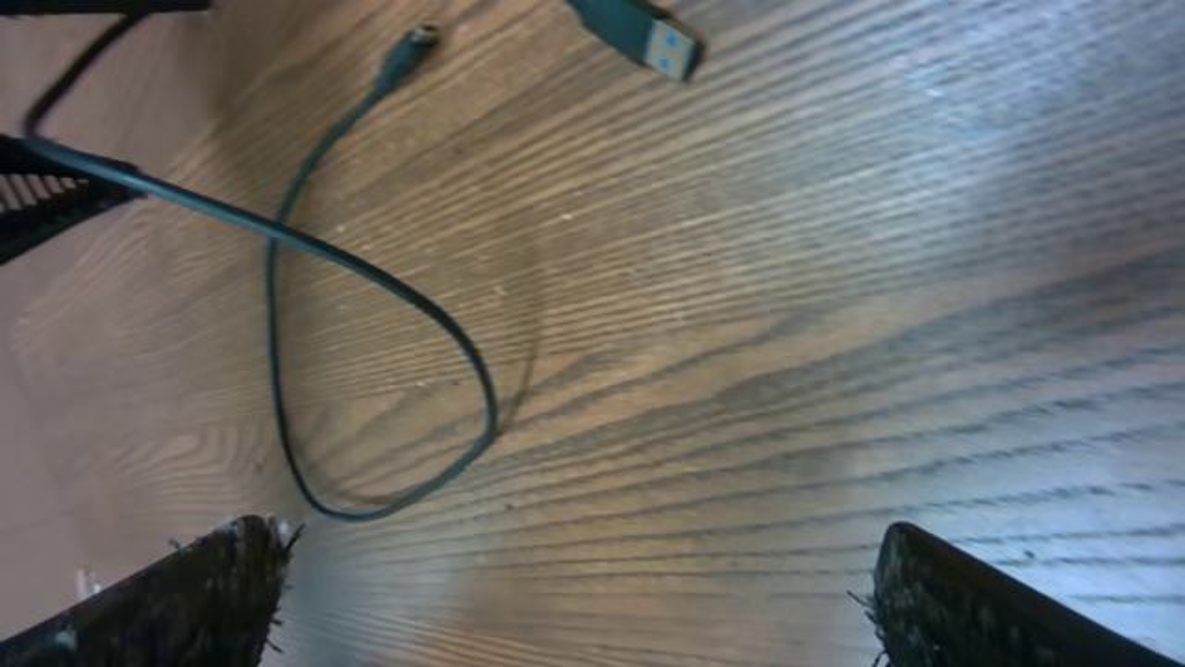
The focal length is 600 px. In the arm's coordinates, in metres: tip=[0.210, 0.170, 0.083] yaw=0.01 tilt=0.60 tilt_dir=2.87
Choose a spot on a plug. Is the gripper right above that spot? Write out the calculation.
Plug: at (639, 39)
Spot straight below the gripper: (773, 377)
Gap right in the image ≈ -0.045 m
Gap up in the image ≈ 0.093 m
Image right, in the arm's axes = (cos(yaw), sin(yaw)) = (cos(0.01), sin(0.01)) = (1.000, 0.010)
Image up, in the arm's axes = (-sin(yaw), cos(yaw)) = (-0.010, 1.000)
Move = gap right · image right + gap up · image up = -0.045 · (1.000, 0.010) + 0.093 · (-0.010, 1.000) = (-0.046, 0.093) m
Goal = tip + move = (0.210, 0.170) + (-0.046, 0.093) = (0.164, 0.263) m
Distance to move = √((-0.046)² + 0.093²) = 0.104 m
Lined up (within 0.02 m)? 0.104 ≥ 0.02, so no
